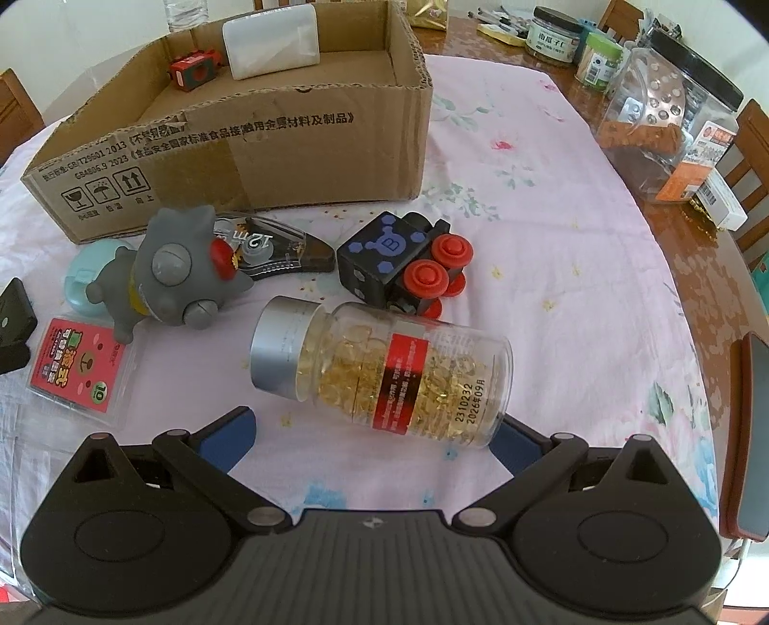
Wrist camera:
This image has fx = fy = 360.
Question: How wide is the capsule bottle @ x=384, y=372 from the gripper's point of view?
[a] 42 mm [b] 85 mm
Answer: [a] 42 mm

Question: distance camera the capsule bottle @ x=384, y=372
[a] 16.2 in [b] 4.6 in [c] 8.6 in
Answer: [b] 4.6 in

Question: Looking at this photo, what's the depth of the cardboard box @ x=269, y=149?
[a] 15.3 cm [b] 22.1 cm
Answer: [a] 15.3 cm

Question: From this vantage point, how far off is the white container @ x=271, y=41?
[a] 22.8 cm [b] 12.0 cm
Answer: [a] 22.8 cm

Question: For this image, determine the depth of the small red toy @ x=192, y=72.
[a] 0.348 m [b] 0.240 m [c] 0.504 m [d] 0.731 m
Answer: [b] 0.240 m

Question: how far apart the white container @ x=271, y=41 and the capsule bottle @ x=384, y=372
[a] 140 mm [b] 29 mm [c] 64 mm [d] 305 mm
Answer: [d] 305 mm

